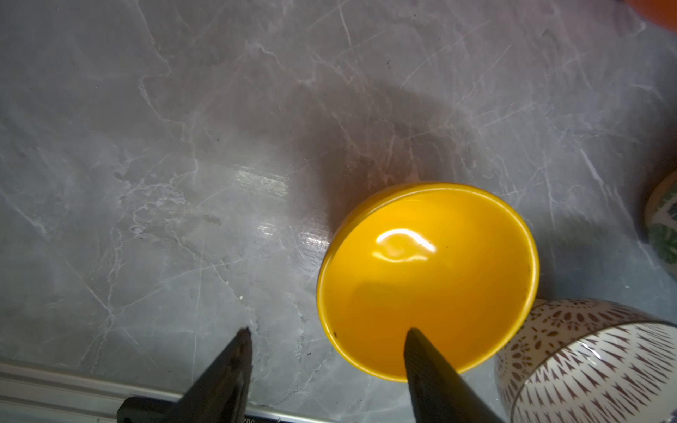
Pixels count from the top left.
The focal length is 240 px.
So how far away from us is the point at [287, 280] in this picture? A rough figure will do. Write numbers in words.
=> one hundred eighty-four millimetres
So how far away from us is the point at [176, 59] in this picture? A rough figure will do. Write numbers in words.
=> one hundred thirty-nine millimetres
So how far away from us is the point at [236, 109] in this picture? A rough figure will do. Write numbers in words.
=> one hundred forty-seven millimetres
